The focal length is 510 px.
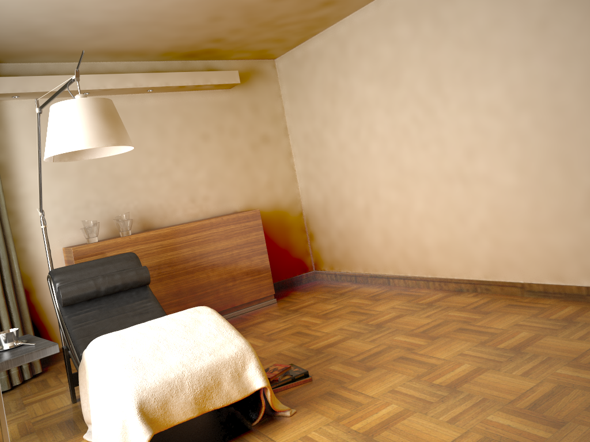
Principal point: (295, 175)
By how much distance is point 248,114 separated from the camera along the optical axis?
5384 mm

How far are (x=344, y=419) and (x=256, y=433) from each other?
0.39 m

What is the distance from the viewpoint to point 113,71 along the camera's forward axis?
466 centimetres

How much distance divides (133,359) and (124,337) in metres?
0.20

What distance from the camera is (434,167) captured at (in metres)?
4.03

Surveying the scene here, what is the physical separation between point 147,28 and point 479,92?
101 inches

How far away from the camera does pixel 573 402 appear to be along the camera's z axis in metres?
2.02

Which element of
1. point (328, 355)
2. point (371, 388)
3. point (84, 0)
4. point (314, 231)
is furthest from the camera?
point (314, 231)

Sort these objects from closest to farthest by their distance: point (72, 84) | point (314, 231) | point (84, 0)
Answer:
point (84, 0), point (72, 84), point (314, 231)

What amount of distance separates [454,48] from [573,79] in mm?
908

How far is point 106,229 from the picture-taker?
4.45m

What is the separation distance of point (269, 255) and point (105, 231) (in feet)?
5.52

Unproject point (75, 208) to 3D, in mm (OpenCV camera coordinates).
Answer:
(-1872, 280, 4335)

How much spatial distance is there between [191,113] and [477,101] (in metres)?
2.72

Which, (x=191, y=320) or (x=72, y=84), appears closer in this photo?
(x=191, y=320)

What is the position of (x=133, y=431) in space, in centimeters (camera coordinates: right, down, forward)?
(-62, 99, 197)

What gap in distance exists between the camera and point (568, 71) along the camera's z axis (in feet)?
10.1

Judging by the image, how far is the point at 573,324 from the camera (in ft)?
9.33

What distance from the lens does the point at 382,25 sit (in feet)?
14.0

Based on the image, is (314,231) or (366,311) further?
(314,231)

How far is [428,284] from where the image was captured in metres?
4.25

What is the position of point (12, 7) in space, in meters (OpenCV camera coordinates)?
(-1.77, -1.05, 3.19)
